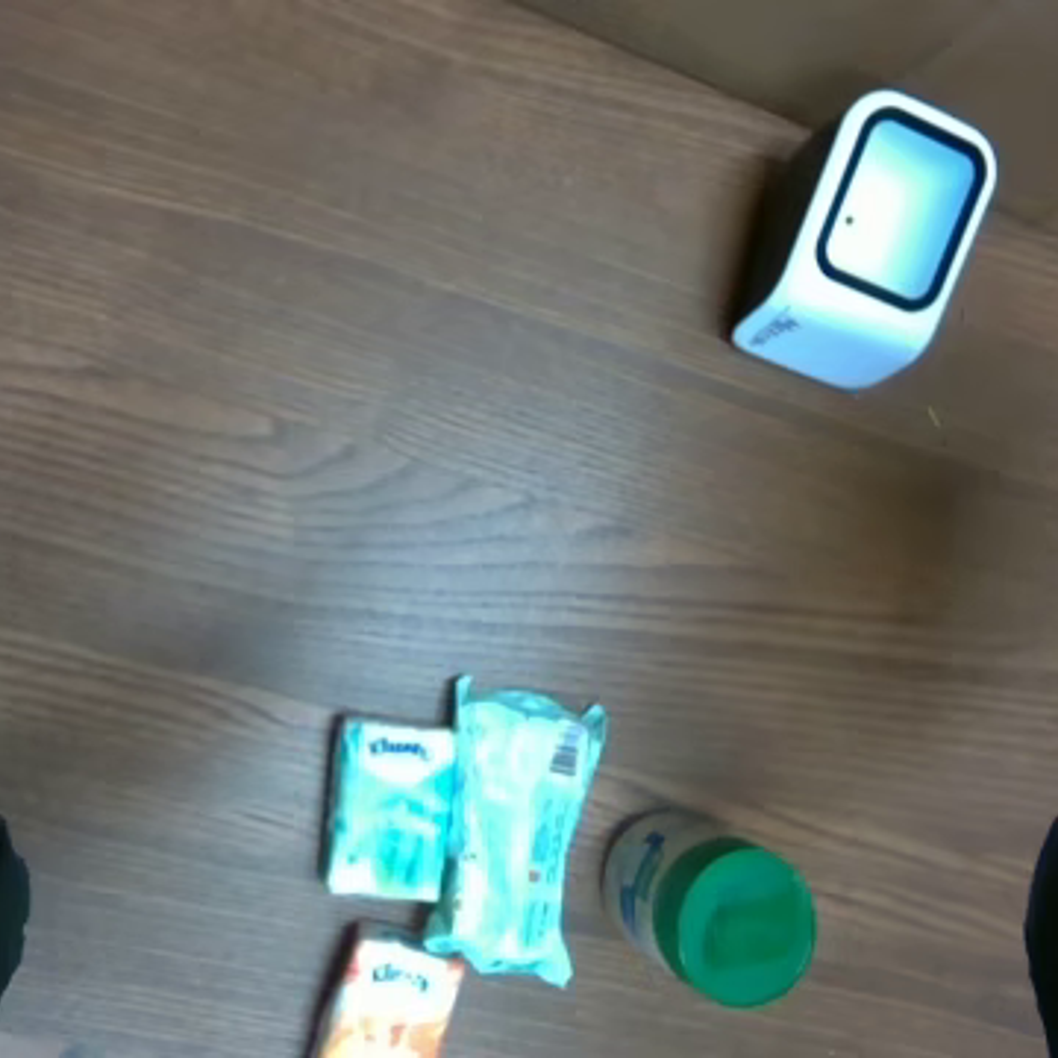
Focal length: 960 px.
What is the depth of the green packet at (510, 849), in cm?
42.4
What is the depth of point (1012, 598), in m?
0.549
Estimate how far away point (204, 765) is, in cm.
42.7
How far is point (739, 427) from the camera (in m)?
0.513
